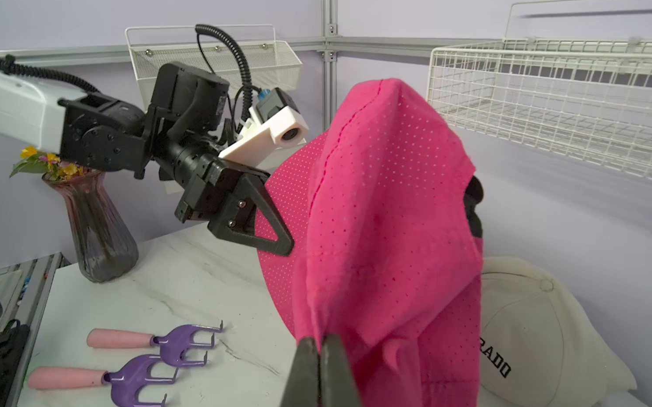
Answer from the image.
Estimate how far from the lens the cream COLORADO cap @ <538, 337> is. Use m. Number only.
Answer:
0.370
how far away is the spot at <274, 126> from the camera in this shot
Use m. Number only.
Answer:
0.274
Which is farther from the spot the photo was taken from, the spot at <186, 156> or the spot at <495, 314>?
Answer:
spot at <495, 314>
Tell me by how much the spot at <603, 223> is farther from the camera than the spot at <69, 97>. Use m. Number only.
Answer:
0.126
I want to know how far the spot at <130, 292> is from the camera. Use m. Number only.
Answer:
0.572
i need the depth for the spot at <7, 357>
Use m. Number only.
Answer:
0.450
